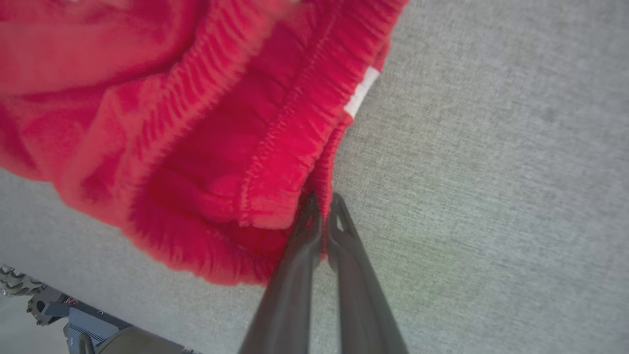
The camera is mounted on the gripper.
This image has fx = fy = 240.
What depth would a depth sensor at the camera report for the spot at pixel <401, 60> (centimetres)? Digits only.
9
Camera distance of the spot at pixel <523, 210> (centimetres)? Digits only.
9
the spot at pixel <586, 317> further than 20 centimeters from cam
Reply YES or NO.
NO
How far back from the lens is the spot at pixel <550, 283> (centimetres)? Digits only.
10
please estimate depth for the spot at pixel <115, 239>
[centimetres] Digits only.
12
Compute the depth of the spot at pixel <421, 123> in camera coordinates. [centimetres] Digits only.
9
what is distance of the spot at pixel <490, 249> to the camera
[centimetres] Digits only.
10
